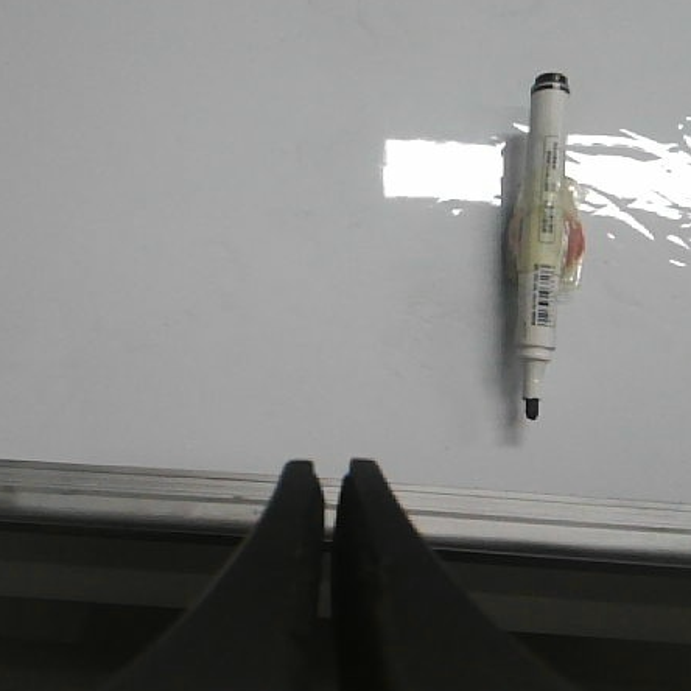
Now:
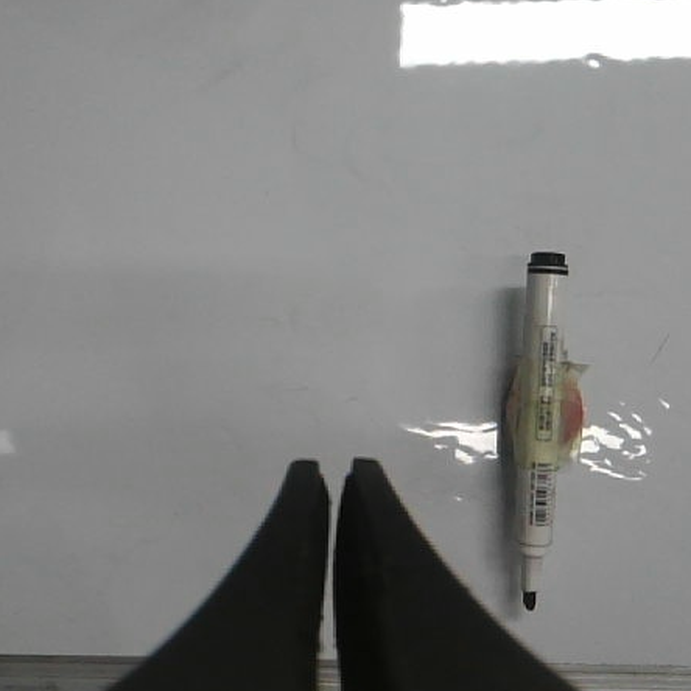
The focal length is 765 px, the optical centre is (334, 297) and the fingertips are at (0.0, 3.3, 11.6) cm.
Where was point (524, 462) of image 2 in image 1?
[526, 267]
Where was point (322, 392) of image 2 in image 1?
[324, 215]
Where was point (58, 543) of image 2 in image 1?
[33, 343]
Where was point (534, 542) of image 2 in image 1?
[537, 343]
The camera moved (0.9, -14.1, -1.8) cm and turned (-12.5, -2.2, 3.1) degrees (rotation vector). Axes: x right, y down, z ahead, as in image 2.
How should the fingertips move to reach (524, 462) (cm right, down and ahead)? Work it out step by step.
In image 1: (526, 267)
Lens distortion: small
Without the rotation = (526, 267) rotated by (12.5, 2.2, -3.1) degrees = (558, 83)
Shift in y = 83 - 462 = -379 px
Pixels from centre = 83 - 297 = -214 px
Depth = (focal length * move down - pixels from centre * move ahead) / shift = (765 * (-14.1) - (-214) * (-1.8)) / (-379) = (-10786.5 - 385.2) / (-379) = -11171.7 / (-379) = 29.5 cm
Right of the camera = (x - centre x) * depth / focal length = (524 - 334) * 29.5 / 765 = 7.3 cm
Down from the camera = (y - centre y) * depth / focal length = (462 - 297) * 29.5 / 765 = 6.4 cm
From the fingertips = (right, down, depth) - fingertips = (7.3, 6.4, 29.5) - (0.0, 3.3, 11.6) = (7.3, 3.1, 17.9) cm
Between the fingers? no
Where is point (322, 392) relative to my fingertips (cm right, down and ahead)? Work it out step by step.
In image 1: (324, 215)
Lens distortion: small
Without the rotation = (324, 215) rotated by (12.5, 2.2, -3.1) degrees = (344, 39)
Shift in y = 39 - 392 = -353 px
Pixels from centre = 39 - 297 = -258 px
Depth = (focal length * move down - pixels from centre * move ahead) / shift = (765 * (-14.1) - (-258) * (-1.8)) / (-353) = (-10786.5 - 464.4) / (-353) = -11250.9 / (-353) = 31.9 cm
Right of the camera = (x - centre x) * depth / focal length = (322 - 334) * 31.9 / 765 = -0.5 cm
Down from the camera = (y - centre y) * depth / focal length = (392 - 297) * 31.9 / 765 = 4.0 cm
From the fingertips = (right, down, depth) - fingertips = (-0.5, 4.0, 31.9) - (0.0, 3.3, 11.6) = (-0.5, 0.7, 20.3) cm
Between the fingers? no
